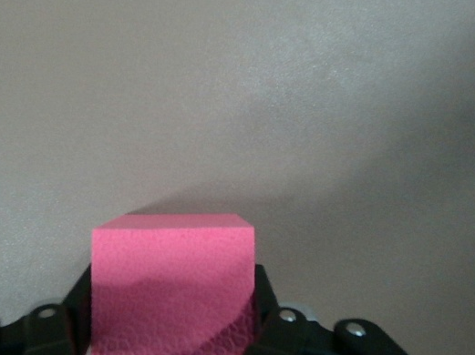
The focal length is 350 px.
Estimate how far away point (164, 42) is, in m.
0.198
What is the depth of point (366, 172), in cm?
19.4
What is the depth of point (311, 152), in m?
0.194
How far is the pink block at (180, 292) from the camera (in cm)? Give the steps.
True span ≈ 5.9 cm
Edge pixels: (92, 292), (252, 292)
Span in pixels = 252 - 92 = 160 px
Distance = focal length × true span / span in pixels = 350 × 5.9 / 160 = 12.9 cm
